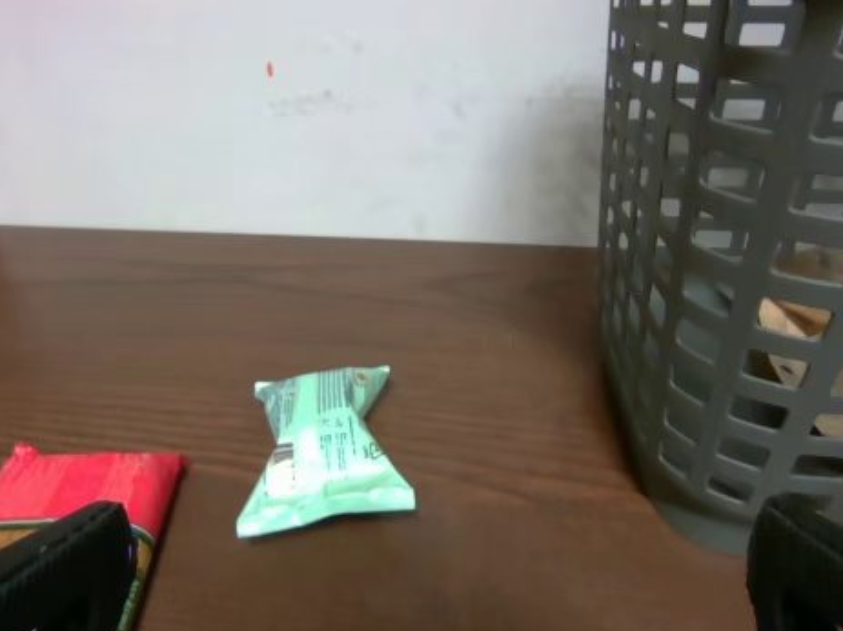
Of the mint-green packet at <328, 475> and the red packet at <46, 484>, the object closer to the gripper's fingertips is the mint-green packet.
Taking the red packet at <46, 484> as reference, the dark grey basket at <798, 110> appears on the right side in the photo.
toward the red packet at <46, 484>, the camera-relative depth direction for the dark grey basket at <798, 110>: farther
